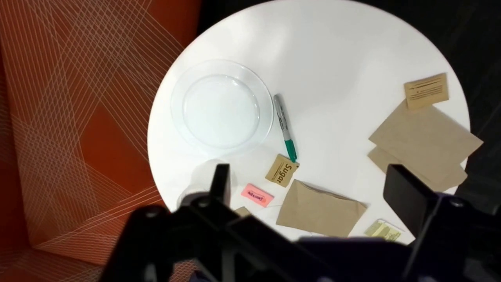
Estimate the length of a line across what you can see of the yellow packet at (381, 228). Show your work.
Real span ≈ 7.4 cm
Opposite edges: (368, 226), (402, 232)
Span in pixels = √((402 - 368)² + (232 - 226)²) = 35 px
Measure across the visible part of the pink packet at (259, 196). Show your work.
Real span ≈ 6.2 cm
Opposite edges: (244, 188), (269, 202)
Span in pixels = √((269 - 244)² + (202 - 188)²) = 29 px
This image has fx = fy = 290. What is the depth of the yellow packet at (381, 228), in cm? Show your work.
Depth = focal length × real span / span in pixels = 290 × 7.4 / 35 = 61.3 cm
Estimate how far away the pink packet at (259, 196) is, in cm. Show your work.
Depth = focal length × real span / span in pixels = 290 × 6.2 / 29 = 62.0 cm
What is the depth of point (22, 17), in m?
0.719
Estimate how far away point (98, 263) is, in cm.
114.0
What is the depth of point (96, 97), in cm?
79.9
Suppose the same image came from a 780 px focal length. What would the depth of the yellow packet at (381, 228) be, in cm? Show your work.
Depth = focal length × real span / span in pixels = 780 × 7.4 / 35 = 164.9 cm
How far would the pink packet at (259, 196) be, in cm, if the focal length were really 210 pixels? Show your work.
Depth = focal length × real span / span in pixels = 210 × 6.2 / 29 = 44.9 cm
